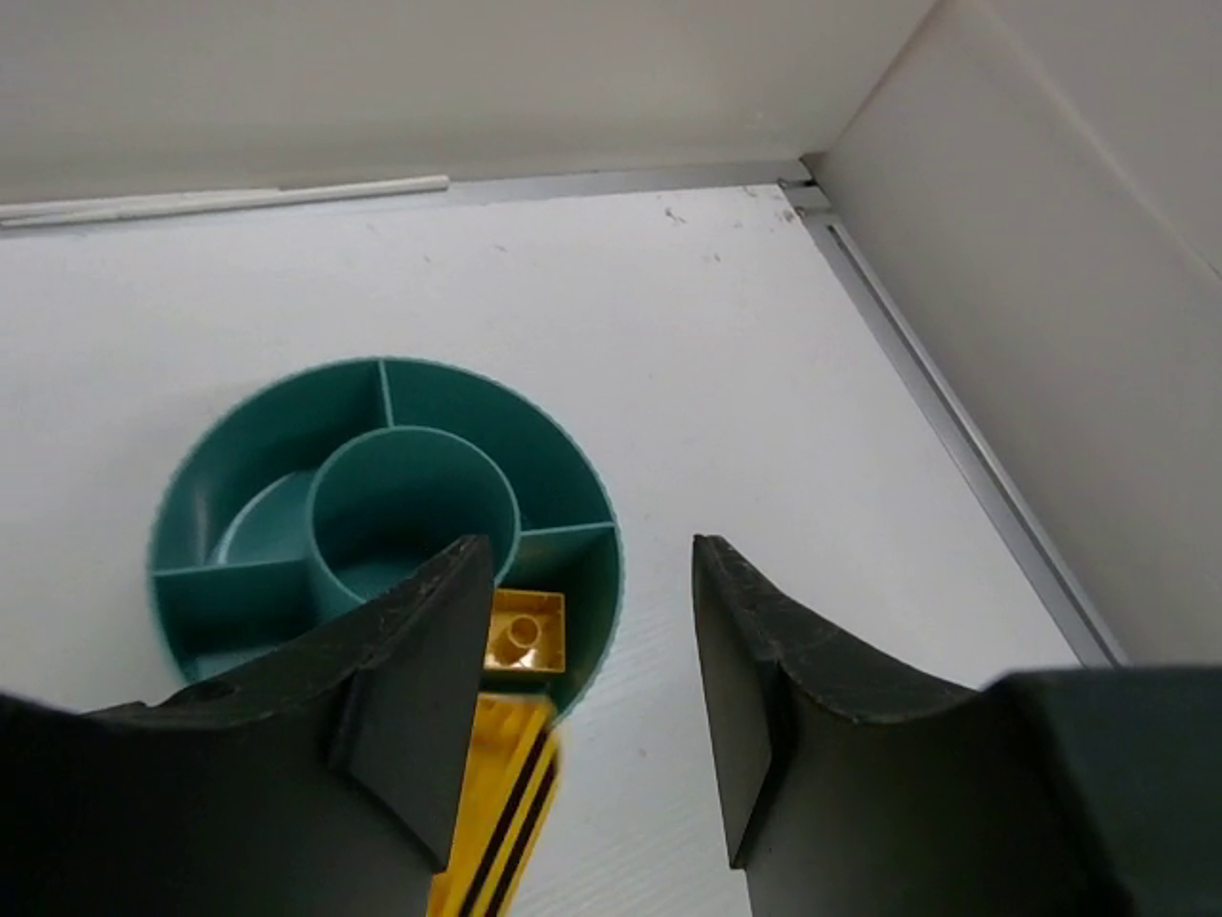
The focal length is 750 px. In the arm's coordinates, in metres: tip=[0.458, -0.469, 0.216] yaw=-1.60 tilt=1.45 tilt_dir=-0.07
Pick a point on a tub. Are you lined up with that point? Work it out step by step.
Tub: at (168, 518)
Spot straight below the gripper: (438, 744)
Offset right in the image ≈ -0.100 m
Offset up in the image ≈ 0.040 m
Image right, in the arm's axes = (cos(yaw), sin(yaw)) = (cos(-1.60), sin(-1.60)) = (-0.029, -1.000)
Image up, in the arm's axes = (-sin(yaw), cos(yaw)) = (1.000, -0.029)
Move = offset right * image right + offset up * image up = -0.100 * (-0.029, -1.000) + 0.040 * (1.000, -0.029) = (0.043, 0.099) m
New position = tip + move = (0.458, -0.469) + (0.043, 0.099) = (0.501, -0.370) m
Distance to move = sqrt(0.043^2 + 0.099^2) = 0.108 m
Lined up (within 0.02 m)? 0.108 >= 0.02, so no
